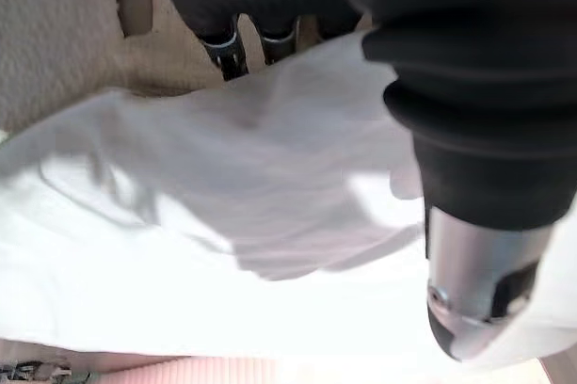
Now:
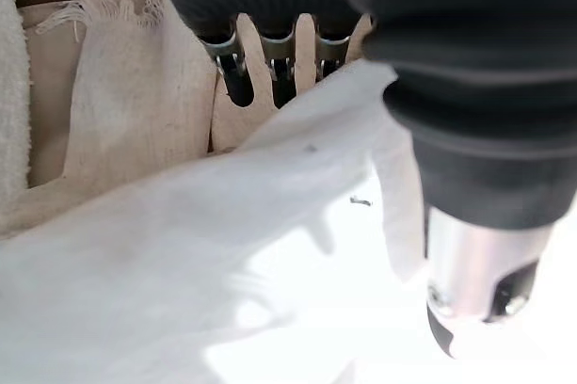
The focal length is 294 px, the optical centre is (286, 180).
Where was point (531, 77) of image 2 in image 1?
on the gripper
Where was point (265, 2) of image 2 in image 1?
on the gripper
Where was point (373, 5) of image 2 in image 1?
on the gripper
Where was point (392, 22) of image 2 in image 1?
on the gripper
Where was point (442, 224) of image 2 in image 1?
on the gripper
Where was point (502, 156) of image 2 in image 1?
on the gripper
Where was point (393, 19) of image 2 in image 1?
on the gripper
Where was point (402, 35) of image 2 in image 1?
on the gripper
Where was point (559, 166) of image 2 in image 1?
on the gripper
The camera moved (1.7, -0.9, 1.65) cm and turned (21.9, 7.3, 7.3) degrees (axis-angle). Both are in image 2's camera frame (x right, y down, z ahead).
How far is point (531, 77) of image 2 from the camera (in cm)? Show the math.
Same point in image 1: it moves with the camera, so can't triangulate
Depth: about 6.2 cm
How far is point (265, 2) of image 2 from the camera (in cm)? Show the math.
Same point in image 1: it moves with the camera, so can't triangulate
Depth: about 10.2 cm
